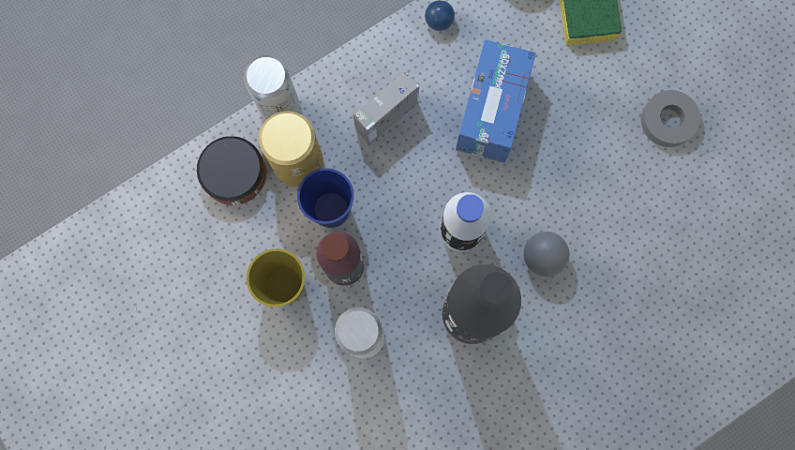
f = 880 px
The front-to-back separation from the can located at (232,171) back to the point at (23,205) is 944 millimeters.
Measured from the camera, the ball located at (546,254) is 1067 millimeters away.
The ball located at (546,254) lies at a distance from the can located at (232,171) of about 406 millimeters.
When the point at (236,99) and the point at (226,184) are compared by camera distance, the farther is the point at (236,99).
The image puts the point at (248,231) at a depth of 1132 millimeters.
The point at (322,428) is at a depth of 1086 millimeters.
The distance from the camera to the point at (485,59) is 1095 millimeters.
